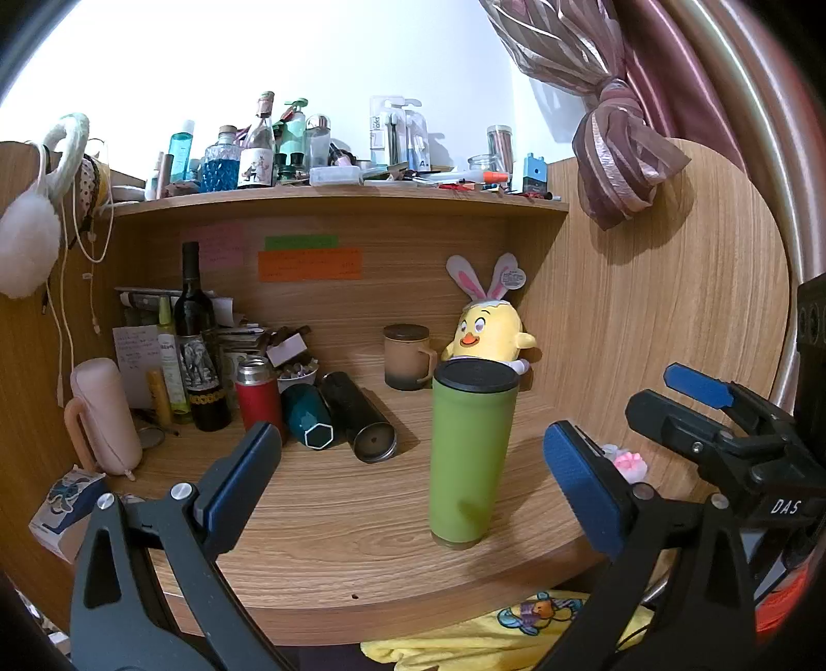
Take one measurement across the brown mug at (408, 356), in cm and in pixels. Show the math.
True size ≈ 10.5 cm
Opposite edges: (384, 357), (437, 356)
Size in the image = sqrt((437 - 384)^2 + (357 - 356)^2) = 53 px
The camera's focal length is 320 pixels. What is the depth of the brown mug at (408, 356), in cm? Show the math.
Distance = focal length * true size / size in the image = 320 * 10.5 / 53 = 63.4 cm
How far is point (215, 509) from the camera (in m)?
0.060
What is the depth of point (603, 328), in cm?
42.6
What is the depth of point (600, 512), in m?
0.065
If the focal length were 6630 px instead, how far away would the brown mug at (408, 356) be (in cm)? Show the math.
Distance = focal length * true size / size in the image = 6630 * 10.5 / 53 = 1313.5 cm
